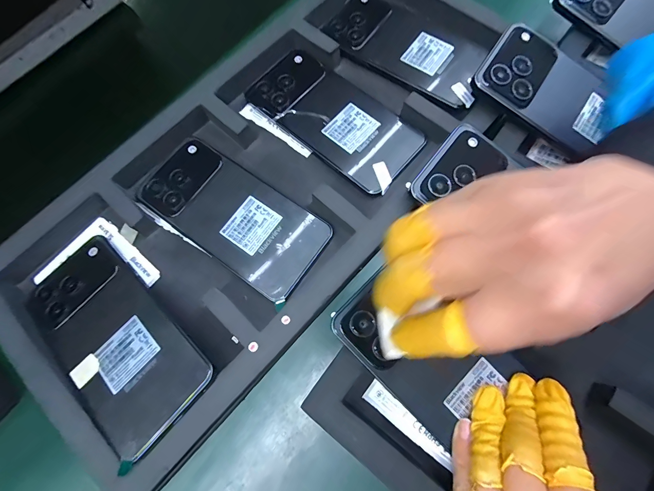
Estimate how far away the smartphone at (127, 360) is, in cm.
23.3
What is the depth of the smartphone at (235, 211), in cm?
26.9
